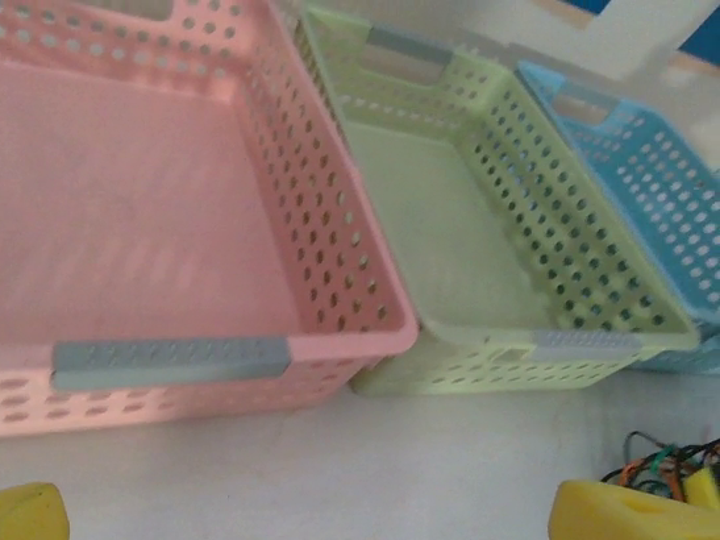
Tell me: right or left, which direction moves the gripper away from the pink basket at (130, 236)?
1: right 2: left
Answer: 1
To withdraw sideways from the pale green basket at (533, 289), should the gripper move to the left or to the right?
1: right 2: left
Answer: 2
